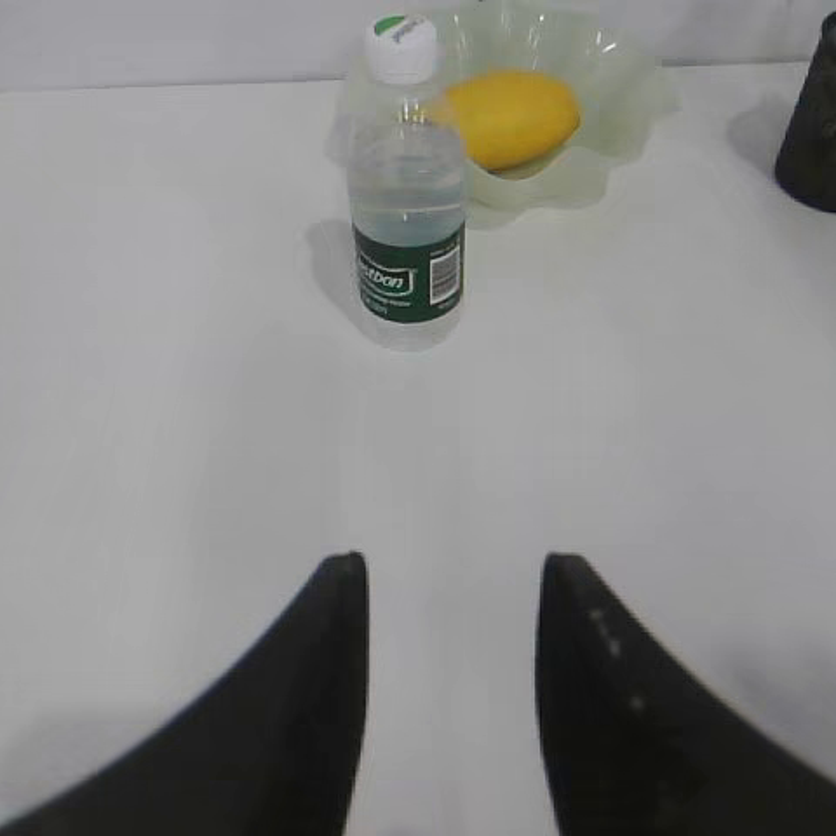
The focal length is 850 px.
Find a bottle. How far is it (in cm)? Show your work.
Location: (406, 169)
Opposite edges: (349, 181), (463, 183)
Span in pixels = sqrt((463 - 349)**2 + (183 - 181)**2) = 114 px
Real span ~ 5.4 cm
Depth = focal length * real span / span in pixels = 850 * 5.4 / 114 = 40.3 cm
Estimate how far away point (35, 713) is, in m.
0.339
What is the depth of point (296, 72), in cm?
65.9
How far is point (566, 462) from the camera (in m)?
0.421
